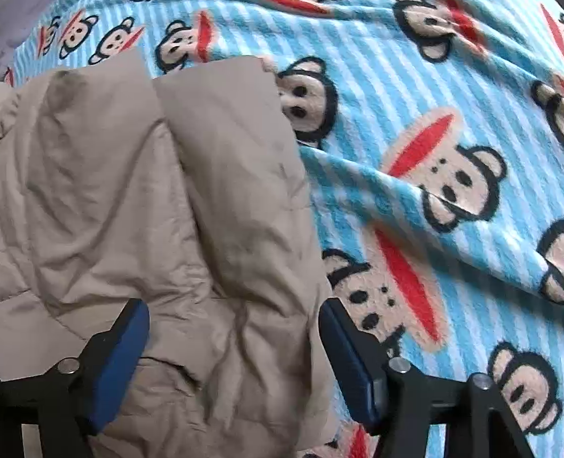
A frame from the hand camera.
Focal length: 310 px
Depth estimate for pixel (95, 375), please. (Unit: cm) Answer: ~6.1 centimeters.
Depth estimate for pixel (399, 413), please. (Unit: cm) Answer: ~5.9 centimeters.
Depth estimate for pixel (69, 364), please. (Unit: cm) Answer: ~6.2 centimeters.
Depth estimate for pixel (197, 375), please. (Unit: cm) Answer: ~10.2 centimeters.
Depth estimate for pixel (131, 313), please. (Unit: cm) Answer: ~8.8 centimeters.
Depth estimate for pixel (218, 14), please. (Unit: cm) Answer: ~23.2 centimeters.
